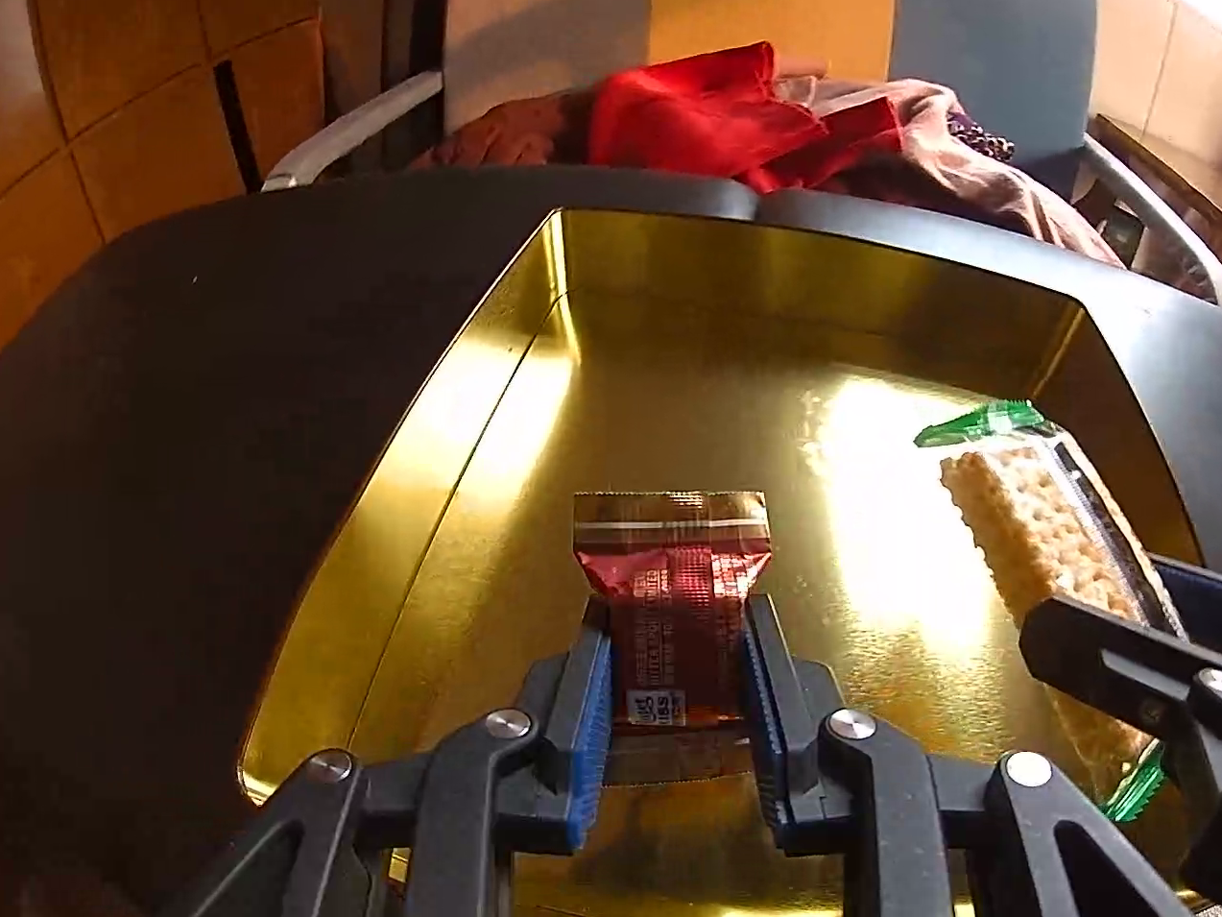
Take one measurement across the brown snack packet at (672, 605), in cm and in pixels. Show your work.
Actual span ≈ 4.7 cm
Edges: (671, 491), (674, 732)
Span in the image = √((674 − 671)² + (732 − 491)²) = 241 px
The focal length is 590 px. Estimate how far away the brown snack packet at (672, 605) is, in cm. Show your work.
Distance = focal length × actual span ÷ span in the image = 590 × 4.7 ÷ 241 = 11.5 cm
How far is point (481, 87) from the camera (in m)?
0.836
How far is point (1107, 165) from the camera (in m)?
0.671
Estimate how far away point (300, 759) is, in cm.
12.2
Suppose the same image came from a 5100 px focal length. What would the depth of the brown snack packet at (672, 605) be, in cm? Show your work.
Distance = focal length × actual span ÷ span in the image = 5100 × 4.7 ÷ 241 = 99.5 cm
